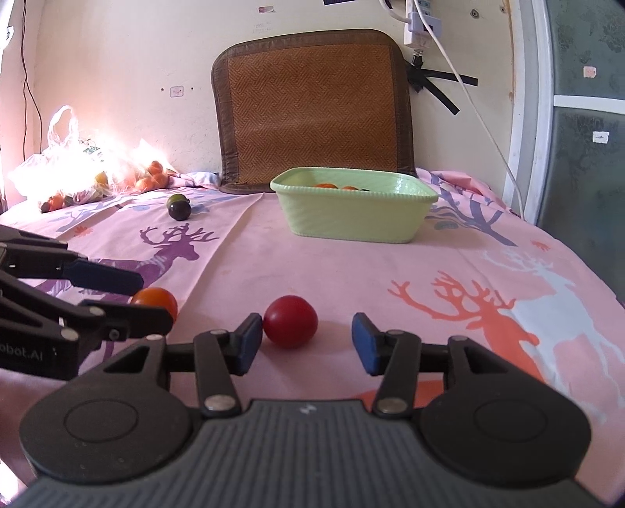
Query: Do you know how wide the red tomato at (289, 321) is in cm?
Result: ~2.9 cm.
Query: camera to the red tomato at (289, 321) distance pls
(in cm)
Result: ~15.0 cm.
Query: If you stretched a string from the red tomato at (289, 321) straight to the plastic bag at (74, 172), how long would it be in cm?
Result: ~62.0 cm.
